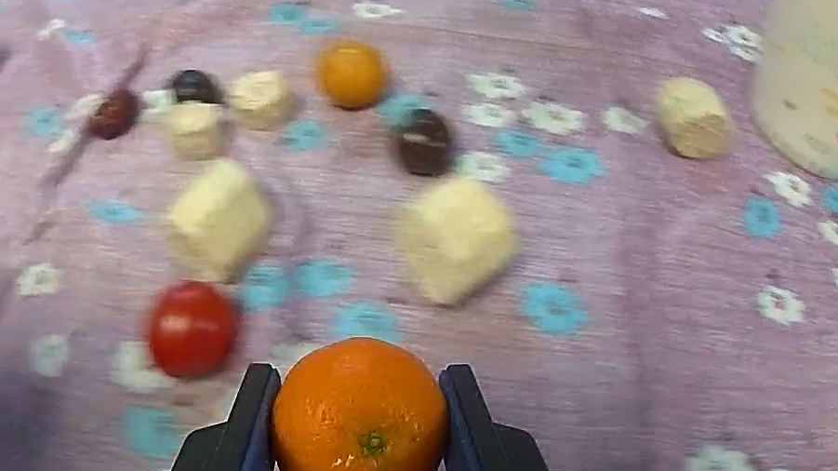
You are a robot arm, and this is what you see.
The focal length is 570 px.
**Question:** With pixel x increasing to the right, is the red tomato at (194, 323)'s x-coordinate minus the image centre's x negative or positive?
**Answer:** negative

**Question:** If the orange at (359, 423) were nudged slightly rightward in the image, would it get farther sideways from the red tomato at (194, 323)?
**Answer:** yes

